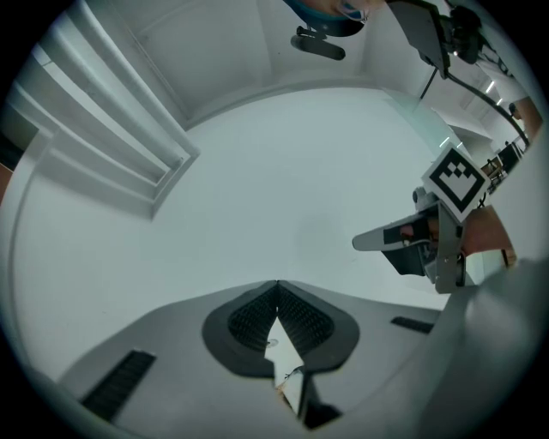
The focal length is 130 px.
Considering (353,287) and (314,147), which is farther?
(314,147)

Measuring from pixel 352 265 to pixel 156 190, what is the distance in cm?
126.4

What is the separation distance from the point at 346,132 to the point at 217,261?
3.549 feet

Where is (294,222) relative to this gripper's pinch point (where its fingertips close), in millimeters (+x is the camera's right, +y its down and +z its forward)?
(82, -37, 475)

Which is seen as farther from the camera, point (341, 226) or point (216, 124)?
point (216, 124)

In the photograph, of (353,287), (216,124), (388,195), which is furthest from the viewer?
(216,124)

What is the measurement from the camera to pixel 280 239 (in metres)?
0.570

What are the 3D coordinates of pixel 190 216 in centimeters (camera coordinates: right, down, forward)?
(-45.8, -1.3, 63.4)

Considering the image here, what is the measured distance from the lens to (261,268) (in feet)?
1.775

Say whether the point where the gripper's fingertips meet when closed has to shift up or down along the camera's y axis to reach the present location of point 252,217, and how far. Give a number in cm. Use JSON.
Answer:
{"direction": "up", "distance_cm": 6.0}

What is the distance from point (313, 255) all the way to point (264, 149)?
63.7 centimetres

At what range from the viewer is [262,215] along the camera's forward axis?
60.5cm

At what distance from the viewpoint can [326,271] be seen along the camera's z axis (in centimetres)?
51.5

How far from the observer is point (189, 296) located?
51.6cm

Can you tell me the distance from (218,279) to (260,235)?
284mm

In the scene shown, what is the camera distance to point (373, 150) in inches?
25.45

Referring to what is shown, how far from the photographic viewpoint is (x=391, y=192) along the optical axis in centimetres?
56.6

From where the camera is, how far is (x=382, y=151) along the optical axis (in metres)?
0.640

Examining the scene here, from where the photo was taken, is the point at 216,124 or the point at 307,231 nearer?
the point at 307,231

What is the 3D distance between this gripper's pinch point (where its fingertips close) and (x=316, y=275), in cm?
47.9

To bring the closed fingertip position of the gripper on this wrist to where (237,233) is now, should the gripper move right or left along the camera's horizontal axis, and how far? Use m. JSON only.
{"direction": "left", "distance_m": 0.185}

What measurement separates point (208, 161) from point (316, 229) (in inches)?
29.82

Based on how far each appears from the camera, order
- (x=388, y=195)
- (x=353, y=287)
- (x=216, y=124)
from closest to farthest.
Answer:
(x=353, y=287), (x=388, y=195), (x=216, y=124)

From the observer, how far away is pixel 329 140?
693 millimetres

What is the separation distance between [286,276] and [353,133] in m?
0.966

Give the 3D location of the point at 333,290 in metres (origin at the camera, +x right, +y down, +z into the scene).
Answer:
(0.251, 0.308, 0.490)

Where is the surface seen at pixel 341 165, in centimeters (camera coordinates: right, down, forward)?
(36.7, -29.2, 63.8)
